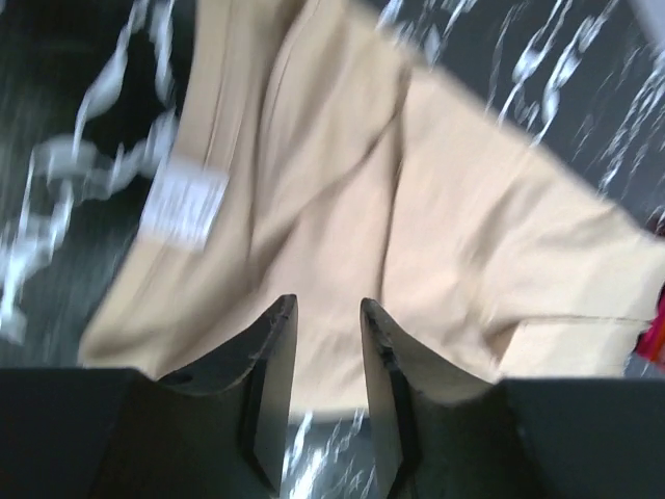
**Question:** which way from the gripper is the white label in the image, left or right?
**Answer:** left

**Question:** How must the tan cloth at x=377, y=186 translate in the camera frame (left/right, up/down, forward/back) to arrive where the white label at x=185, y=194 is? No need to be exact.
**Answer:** left 4 inches, down 1 inch and back 2 inches

